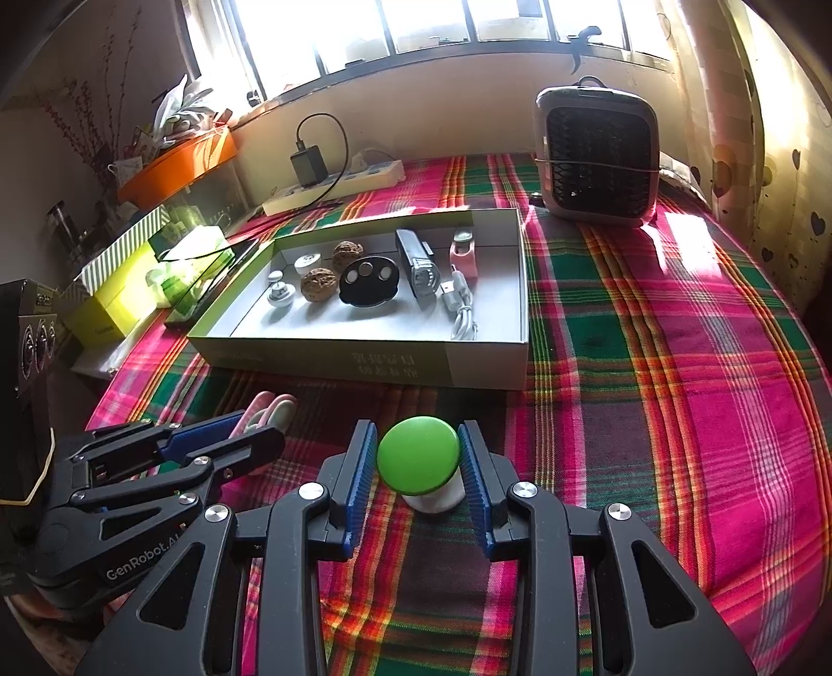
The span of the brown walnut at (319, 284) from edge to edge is 3.0 cm.
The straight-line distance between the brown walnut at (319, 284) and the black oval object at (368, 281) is 4.2 cm.
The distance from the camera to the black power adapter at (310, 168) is 45.6 cm.
